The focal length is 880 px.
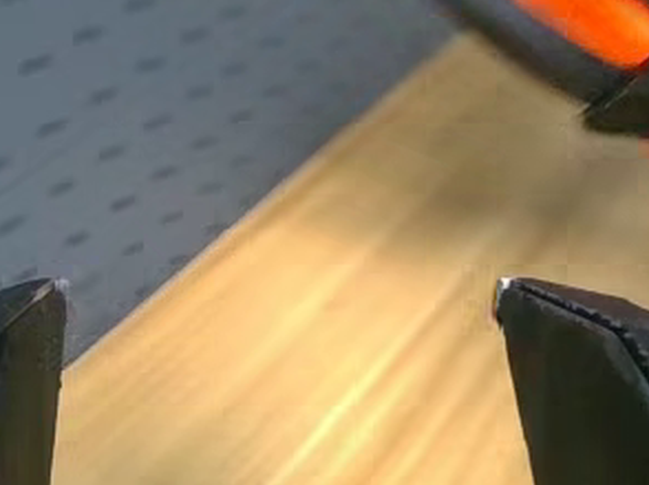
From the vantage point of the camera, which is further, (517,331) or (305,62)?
(305,62)

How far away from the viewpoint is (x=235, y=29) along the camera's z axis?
34.4cm

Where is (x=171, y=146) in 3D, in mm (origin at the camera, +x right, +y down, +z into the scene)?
(-61, -38, 341)

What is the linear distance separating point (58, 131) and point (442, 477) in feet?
0.58

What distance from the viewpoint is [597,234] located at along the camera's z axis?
396 mm

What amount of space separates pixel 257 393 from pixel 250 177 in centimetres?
10.9

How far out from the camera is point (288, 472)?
0.30 meters

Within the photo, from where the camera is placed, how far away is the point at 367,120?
456 mm

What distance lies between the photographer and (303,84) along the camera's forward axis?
399mm

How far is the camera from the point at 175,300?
362 mm

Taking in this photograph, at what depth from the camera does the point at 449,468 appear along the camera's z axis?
1.010 feet

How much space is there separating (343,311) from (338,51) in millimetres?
130

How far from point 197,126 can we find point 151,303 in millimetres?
76

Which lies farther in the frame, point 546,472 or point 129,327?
point 129,327

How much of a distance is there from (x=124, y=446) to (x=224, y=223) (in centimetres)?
11.8

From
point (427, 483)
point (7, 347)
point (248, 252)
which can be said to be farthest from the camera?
point (248, 252)

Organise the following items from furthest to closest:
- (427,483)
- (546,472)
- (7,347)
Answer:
1. (427,483)
2. (546,472)
3. (7,347)

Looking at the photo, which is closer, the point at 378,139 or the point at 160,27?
the point at 160,27

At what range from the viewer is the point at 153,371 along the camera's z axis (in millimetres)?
333

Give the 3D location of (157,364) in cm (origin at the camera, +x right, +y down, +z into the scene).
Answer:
(-6.5, 4.8, 33.6)

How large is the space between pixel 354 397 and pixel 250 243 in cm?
9.4

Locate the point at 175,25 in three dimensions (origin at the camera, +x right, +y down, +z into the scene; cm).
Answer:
(-5.5, -8.0, 31.4)

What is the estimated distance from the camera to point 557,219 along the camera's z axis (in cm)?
40.2
